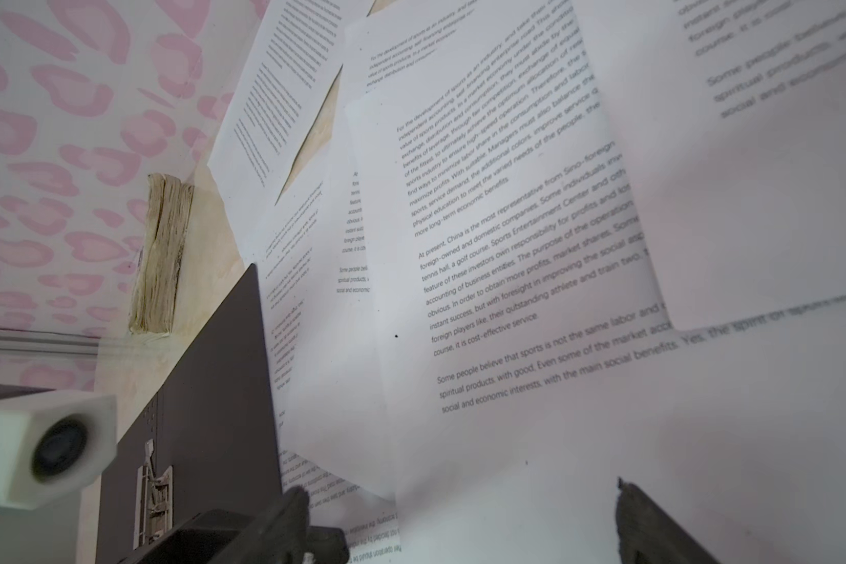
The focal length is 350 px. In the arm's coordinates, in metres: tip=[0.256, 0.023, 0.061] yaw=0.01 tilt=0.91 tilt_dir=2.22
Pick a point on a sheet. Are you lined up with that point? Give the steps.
Sheet: at (778, 421)
Spot straight below the gripper: (535, 471)
Gap right in the image ~ 0.073 m
Gap up in the image ~ 0.021 m
Image right, in the arm's axes = (cos(yaw), sin(yaw)) = (cos(0.01), sin(0.01)) = (1.000, 0.010)
Image up, in the arm's axes = (-sin(yaw), cos(yaw)) = (-0.010, 1.000)
Move = gap right * image right + gap up * image up = 0.073 * (1.000, 0.010) + 0.021 * (-0.010, 1.000) = (0.073, 0.022) m
New position = tip + move = (0.256, 0.023) + (0.073, 0.022) = (0.329, 0.045) m
Distance to move = sqrt(0.073**2 + 0.022**2) = 0.076 m
Lined up (within 0.02 m)? 0.076 >= 0.02, so no
